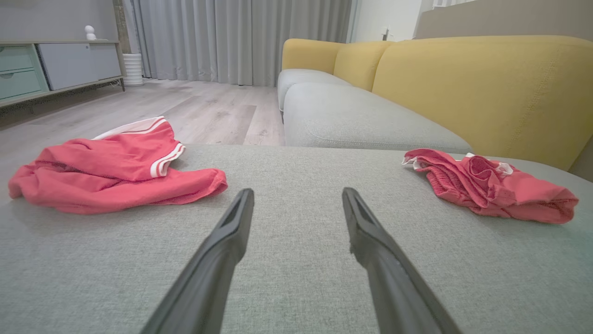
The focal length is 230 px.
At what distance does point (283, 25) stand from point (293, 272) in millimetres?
3817

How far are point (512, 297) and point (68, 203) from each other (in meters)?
0.422

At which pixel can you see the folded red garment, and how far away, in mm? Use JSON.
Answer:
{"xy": [491, 188], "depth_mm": 255}

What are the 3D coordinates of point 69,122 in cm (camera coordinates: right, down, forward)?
(-156.7, -37.7, 149.0)

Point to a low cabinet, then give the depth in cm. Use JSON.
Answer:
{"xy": [55, 65], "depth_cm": 157.1}

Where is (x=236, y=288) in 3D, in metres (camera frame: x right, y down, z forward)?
(-0.047, 0.087, 0.176)

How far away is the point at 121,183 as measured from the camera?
0.279 metres

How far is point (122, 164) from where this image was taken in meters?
0.286

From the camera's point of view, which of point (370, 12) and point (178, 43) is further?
point (178, 43)

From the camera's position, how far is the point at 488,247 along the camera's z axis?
0.754 feet

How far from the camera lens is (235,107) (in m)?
2.203

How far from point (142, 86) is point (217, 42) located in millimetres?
1219

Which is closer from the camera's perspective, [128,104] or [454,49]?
[454,49]

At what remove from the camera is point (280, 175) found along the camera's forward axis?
0.323 metres

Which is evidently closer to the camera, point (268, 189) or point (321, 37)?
point (268, 189)

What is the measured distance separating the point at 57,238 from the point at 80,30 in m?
3.110

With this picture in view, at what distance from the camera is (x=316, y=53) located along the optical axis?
102.79 inches

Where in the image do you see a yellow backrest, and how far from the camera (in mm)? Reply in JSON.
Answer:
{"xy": [463, 78], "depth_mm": 817}

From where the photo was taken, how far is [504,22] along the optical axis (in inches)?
37.55

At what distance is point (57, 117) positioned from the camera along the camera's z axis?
1574 mm
